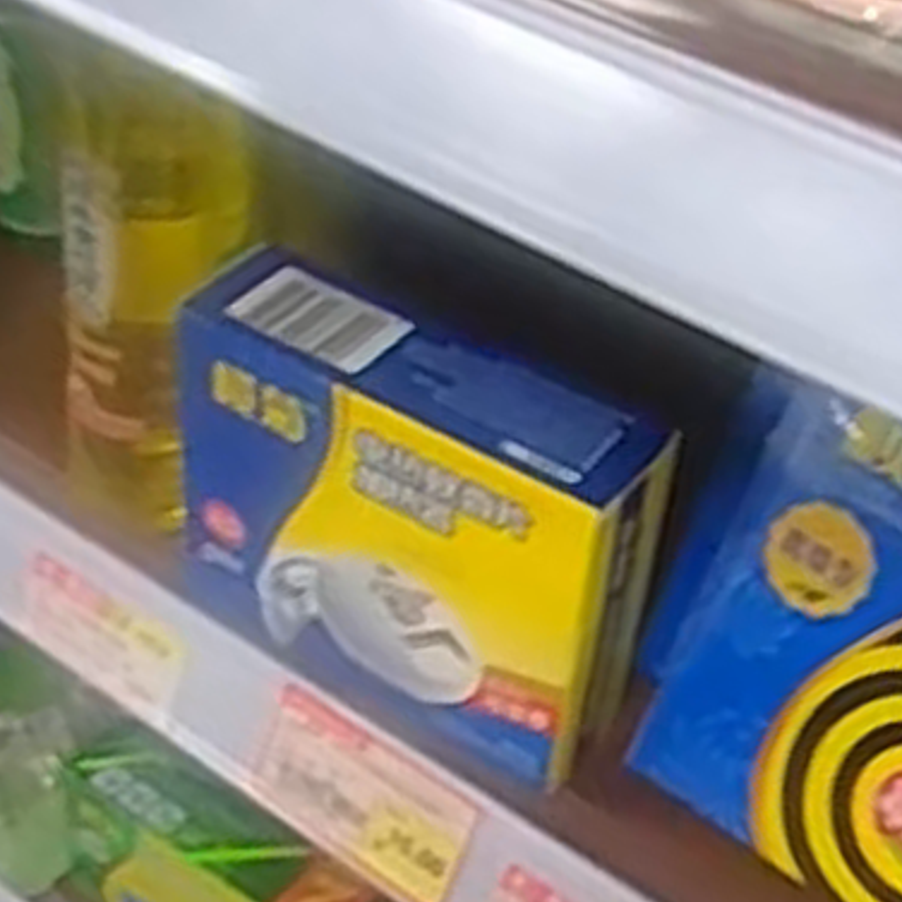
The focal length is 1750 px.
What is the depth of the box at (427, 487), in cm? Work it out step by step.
Edges: (175, 391), (645, 608)
Actual size ≈ 13.8 cm
Size in the image = √((645 − 175)² + (608 − 391)²) = 518 px
Depth = focal length × actual size ÷ size in the image = 1750 × 13.8 ÷ 518 = 46.6 cm
